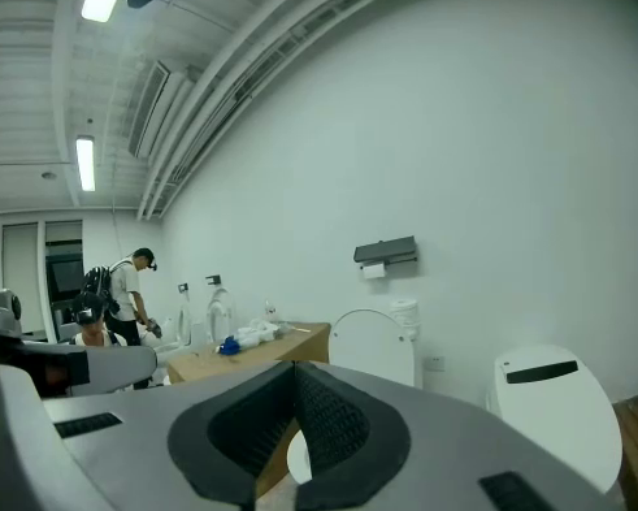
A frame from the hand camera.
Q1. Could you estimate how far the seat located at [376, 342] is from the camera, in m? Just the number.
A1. 0.70

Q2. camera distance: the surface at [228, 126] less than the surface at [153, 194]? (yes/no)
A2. Yes

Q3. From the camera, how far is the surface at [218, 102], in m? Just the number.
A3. 1.31

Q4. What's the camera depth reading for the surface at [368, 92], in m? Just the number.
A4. 0.90

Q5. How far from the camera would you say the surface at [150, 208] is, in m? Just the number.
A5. 2.71

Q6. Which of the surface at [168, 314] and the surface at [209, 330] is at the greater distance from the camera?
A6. surface at [168, 314]

